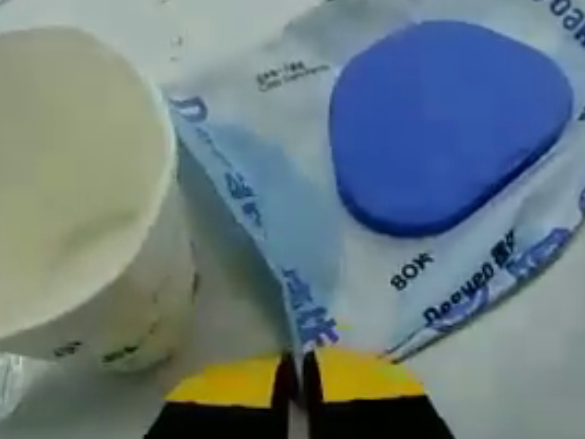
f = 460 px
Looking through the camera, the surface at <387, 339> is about 13.0 cm away.
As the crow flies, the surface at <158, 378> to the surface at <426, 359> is 8.0 cm.
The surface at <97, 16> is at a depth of 19.6 cm.
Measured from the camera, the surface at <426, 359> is 13.0 cm away.
